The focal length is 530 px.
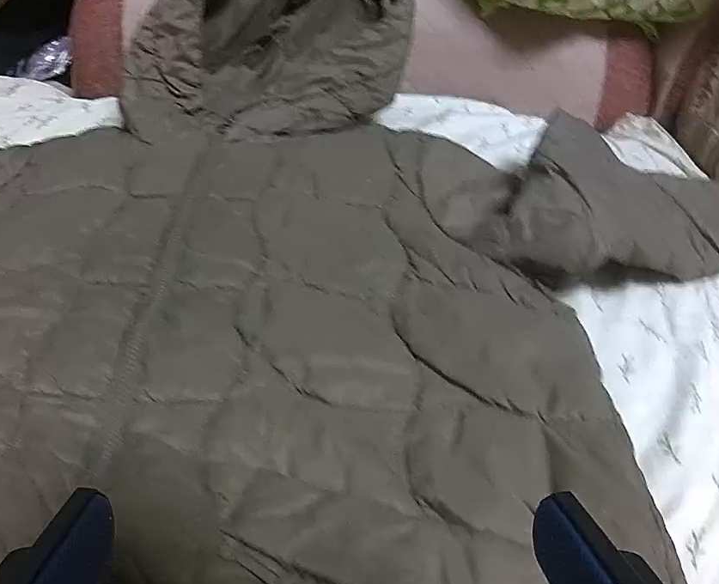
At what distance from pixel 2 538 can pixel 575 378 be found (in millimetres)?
299

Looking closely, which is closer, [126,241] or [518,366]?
[518,366]

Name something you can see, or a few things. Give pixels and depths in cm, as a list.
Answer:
- quilted coat (264, 309): 31.1 cm

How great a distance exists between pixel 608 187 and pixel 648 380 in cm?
14.4

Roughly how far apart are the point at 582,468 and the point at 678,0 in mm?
649

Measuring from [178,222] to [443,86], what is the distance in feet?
1.35

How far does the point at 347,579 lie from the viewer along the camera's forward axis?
0.19m

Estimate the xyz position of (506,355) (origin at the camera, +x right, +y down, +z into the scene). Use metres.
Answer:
(0.081, 0.034, 0.283)

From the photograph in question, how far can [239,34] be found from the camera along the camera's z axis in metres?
0.53

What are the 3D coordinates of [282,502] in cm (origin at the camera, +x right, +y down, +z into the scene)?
(-3.3, 9.0, 21.2)

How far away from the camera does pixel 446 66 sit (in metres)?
0.62

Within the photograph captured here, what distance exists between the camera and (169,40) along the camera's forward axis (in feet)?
1.52

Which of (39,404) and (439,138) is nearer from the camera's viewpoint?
(39,404)

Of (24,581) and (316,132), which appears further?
(316,132)

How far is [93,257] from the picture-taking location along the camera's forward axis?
33.2 centimetres

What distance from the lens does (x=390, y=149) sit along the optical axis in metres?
0.46

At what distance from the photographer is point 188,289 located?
0.32 metres

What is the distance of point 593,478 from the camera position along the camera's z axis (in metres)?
0.22
